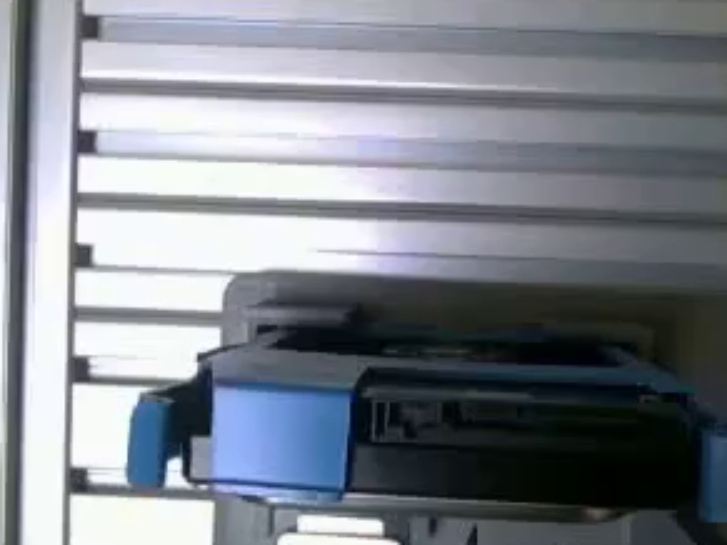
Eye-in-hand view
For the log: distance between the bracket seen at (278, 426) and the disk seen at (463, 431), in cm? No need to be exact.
Looks like 3 cm.
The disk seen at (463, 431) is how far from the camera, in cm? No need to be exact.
It's roughly 19 cm from the lens.
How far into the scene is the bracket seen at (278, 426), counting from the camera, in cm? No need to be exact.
19 cm.
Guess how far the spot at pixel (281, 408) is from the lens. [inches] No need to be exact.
The camera is 7 in from the spot at pixel (281, 408).
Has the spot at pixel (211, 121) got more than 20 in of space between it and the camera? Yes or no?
no
